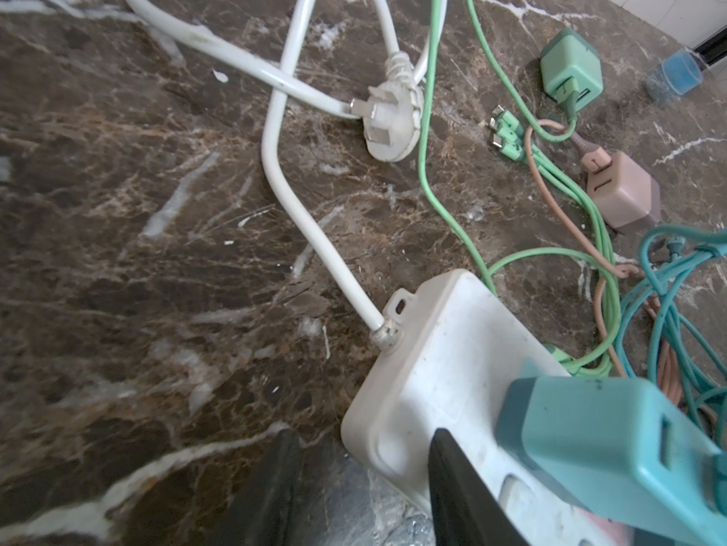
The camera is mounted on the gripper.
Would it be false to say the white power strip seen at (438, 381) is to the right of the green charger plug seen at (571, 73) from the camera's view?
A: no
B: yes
B
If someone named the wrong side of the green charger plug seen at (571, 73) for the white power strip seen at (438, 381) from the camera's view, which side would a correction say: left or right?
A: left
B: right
A
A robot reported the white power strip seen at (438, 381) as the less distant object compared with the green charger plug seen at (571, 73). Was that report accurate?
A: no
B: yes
B
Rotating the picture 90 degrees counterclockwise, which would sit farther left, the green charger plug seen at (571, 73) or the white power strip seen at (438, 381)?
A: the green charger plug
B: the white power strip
A
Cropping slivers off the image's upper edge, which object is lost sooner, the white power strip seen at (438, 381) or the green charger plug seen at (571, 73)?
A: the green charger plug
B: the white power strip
A
